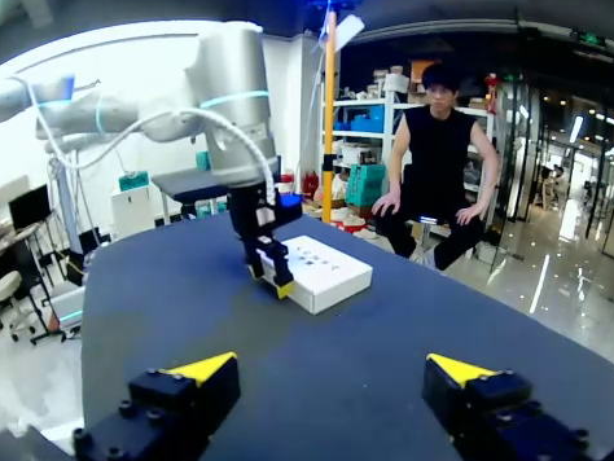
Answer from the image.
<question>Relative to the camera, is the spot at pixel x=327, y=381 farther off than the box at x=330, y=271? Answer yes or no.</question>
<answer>No</answer>
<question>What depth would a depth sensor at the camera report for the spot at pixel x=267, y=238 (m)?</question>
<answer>0.411 m</answer>
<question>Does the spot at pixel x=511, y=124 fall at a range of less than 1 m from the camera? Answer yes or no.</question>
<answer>No</answer>
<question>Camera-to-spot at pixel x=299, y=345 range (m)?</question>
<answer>0.361 m</answer>
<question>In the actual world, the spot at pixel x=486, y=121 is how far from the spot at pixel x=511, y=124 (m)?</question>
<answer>0.244 m</answer>
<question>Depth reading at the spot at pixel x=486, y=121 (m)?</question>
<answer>1.957 m</answer>
